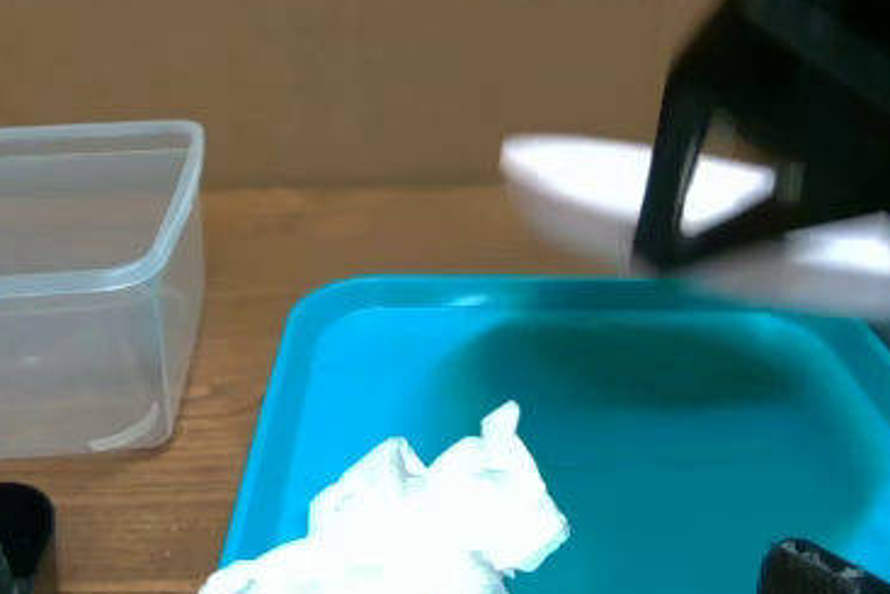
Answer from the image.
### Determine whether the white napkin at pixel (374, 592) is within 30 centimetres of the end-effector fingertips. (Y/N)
Y

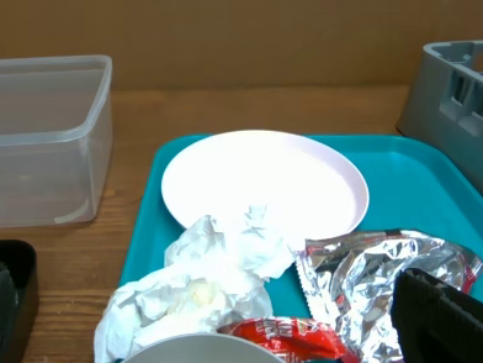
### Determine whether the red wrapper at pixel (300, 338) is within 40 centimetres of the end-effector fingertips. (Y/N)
Y

